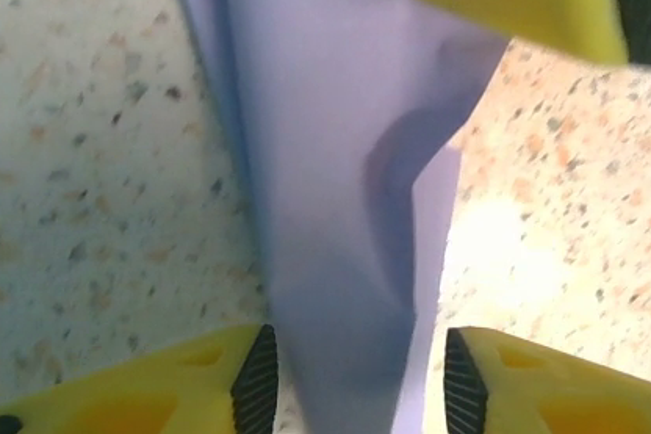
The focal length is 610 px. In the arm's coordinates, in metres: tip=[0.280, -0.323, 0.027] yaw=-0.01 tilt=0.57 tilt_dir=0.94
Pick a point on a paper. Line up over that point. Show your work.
Paper: pixel (343, 79)
Where the gripper would land: (330, 324)
Offset right in the picture ≈ 0.002 m
Offset up in the picture ≈ 0.043 m
Picture right, in the arm's axes = (cos(yaw), sin(yaw)) = (cos(-0.01), sin(-0.01)) = (1.000, -0.010)
Picture up, in the arm's axes = (-sin(yaw), cos(yaw)) = (0.010, 1.000)
Move = offset right × picture right + offset up × picture up = 0.002 × (1.000, -0.010) + 0.043 × (0.010, 1.000) = (0.002, 0.043) m
New position = tip + move = (0.280, -0.323) + (0.002, 0.043) = (0.282, -0.280) m
Distance to move = √(0.002² + 0.043²) = 0.043 m
Lined up before moving (within 0.02 m)? 0.043 ≥ 0.02, so no
